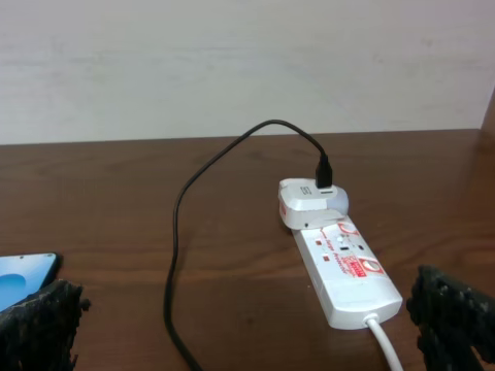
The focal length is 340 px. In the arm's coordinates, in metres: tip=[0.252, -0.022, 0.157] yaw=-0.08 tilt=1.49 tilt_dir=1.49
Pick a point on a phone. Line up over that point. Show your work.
Phone: pixel (8, 277)
Spot straight below the gripper: below the picture
Error right in the picture ≈ -0.213 m
Error up in the picture ≈ 0.163 m
Picture right, in the arm's axes = (cos(yaw), sin(yaw)) = (cos(-0.08), sin(-0.08)) = (0.997, -0.080)
Picture up, in the arm's axes = (-sin(yaw), cos(yaw)) = (0.080, 0.997)
Move = error right × picture right + error up × picture up = -0.213 × (0.997, -0.080) + 0.163 × (0.080, 0.997) = (-0.199, 0.180) m
New position = tip + move = (0.252, -0.022) + (-0.199, 0.180) = (0.053, 0.158) m
Distance to move = √((-0.199)² + 0.180²) = 0.268 m
Already lined up (within 0.02 m)? 0.268 ≥ 0.02, so no
